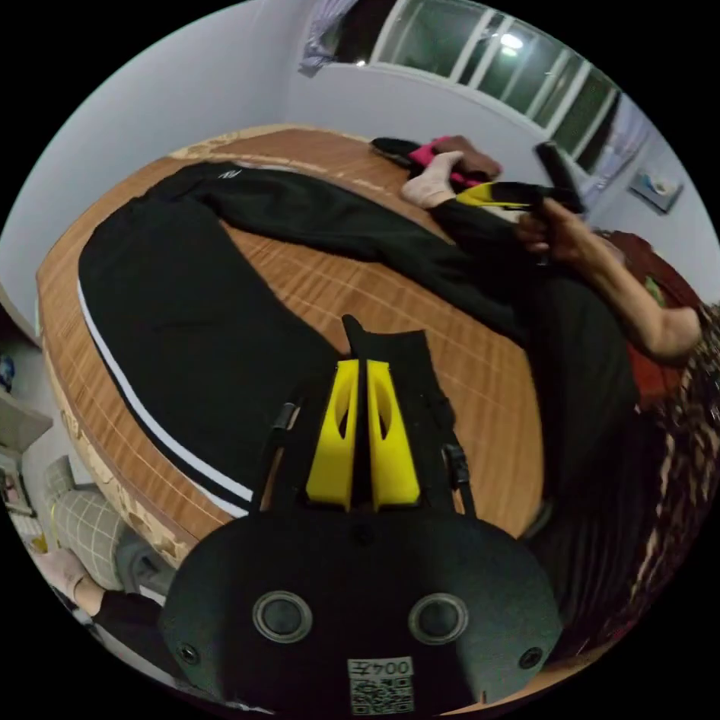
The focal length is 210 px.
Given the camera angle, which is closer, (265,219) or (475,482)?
(475,482)

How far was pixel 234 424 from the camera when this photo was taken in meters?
0.217

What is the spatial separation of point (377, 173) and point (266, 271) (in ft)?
2.170

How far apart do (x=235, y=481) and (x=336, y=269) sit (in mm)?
358

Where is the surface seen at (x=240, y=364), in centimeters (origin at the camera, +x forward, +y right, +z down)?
(24.7, -15.1, 0.4)

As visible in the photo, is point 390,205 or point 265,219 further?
point 390,205

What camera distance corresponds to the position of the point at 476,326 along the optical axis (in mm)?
399

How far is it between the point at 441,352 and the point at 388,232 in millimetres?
285

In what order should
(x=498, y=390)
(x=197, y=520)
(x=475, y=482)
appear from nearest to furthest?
(x=197, y=520)
(x=475, y=482)
(x=498, y=390)

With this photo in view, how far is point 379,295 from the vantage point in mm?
363

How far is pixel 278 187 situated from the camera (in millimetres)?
401

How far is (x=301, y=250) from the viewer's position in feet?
1.212

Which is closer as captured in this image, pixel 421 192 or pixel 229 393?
pixel 229 393

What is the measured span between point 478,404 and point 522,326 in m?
0.244

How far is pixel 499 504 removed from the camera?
256 millimetres

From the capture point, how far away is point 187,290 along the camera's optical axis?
0.261m

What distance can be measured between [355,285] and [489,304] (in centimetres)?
29.5

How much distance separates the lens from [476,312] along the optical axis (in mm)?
399

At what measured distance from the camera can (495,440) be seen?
30.2 cm

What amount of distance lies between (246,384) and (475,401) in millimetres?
342

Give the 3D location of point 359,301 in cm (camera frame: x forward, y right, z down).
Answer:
(34.7, -0.1, -9.6)

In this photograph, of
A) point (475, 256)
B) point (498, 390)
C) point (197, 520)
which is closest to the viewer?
point (197, 520)

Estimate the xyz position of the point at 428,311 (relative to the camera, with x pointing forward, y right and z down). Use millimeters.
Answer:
(378, 124, -89)
